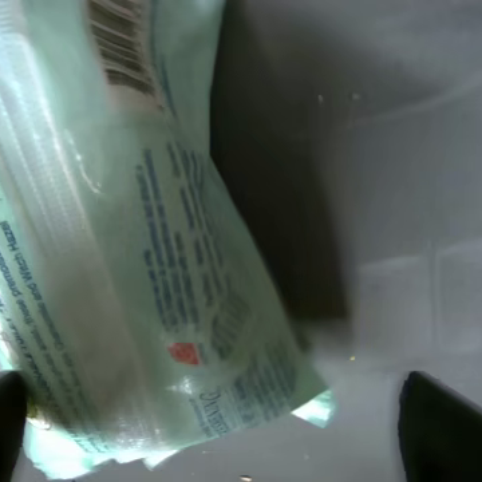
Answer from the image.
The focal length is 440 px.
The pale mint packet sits 68 millimetres from the gripper's fingertips.
